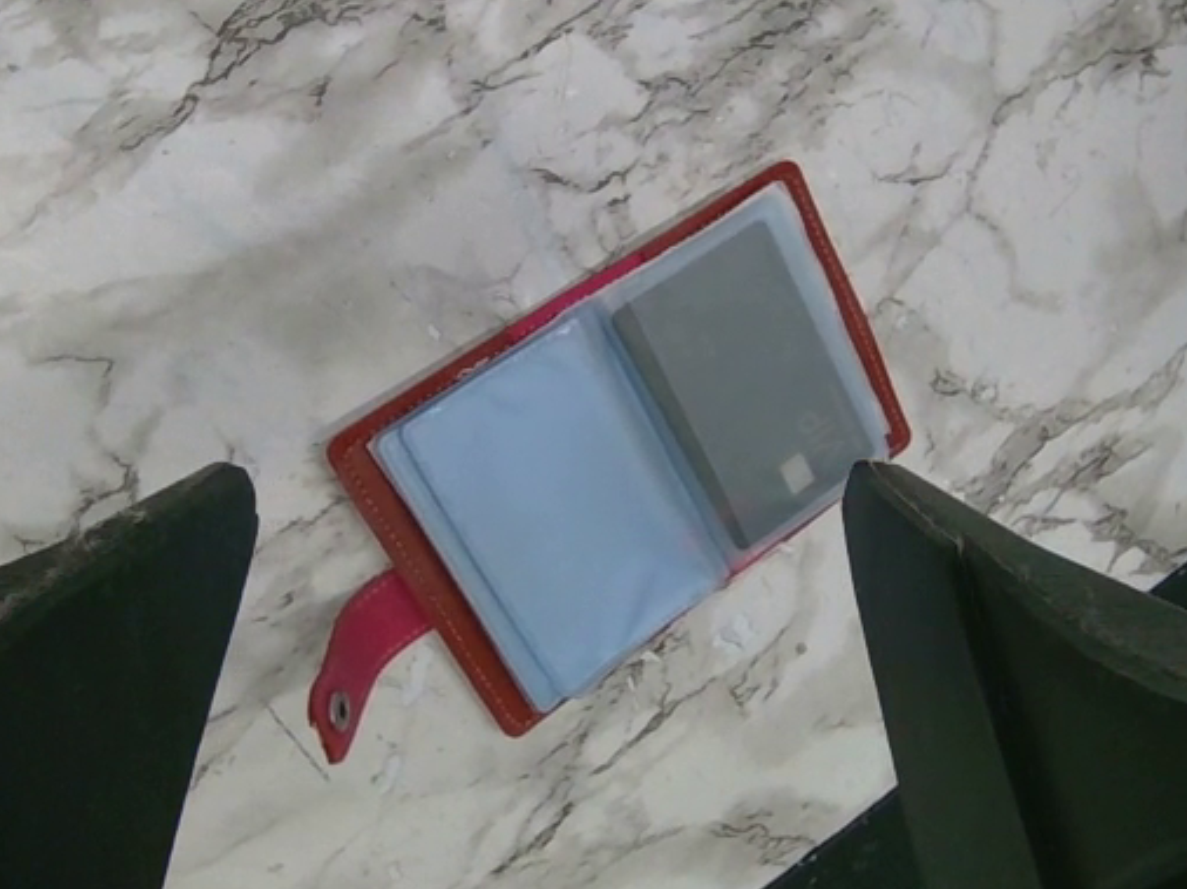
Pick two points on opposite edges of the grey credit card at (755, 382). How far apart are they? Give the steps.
Real size ≈ 5.4 cm
Edge pixels: (671, 430), (825, 344)
Apparent size = √((825 − 671)² + (430 − 344)²) = 176 px
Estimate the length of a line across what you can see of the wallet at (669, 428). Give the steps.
Real size ≈ 18.3 cm
Edge pixels: (330, 645), (860, 307)
Apparent size = √((860 − 330)² + (645 − 307)²) = 629 px
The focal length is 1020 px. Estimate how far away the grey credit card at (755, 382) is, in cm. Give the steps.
Distance = focal length × real size ÷ apparent size = 1020 × 5.4 ÷ 176 = 31.3 cm
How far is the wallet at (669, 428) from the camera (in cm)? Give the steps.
Distance = focal length × real size ÷ apparent size = 1020 × 18.3 ÷ 629 = 29.7 cm
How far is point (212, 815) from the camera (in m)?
0.266
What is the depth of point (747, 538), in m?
0.305
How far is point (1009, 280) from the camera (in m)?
0.343
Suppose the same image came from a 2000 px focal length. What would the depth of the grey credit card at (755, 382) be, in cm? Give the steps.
Distance = focal length × real size ÷ apparent size = 2000 × 5.4 ÷ 176 = 61.4 cm
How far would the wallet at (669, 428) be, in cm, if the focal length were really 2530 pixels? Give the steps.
Distance = focal length × real size ÷ apparent size = 2530 × 18.3 ÷ 629 = 73.6 cm
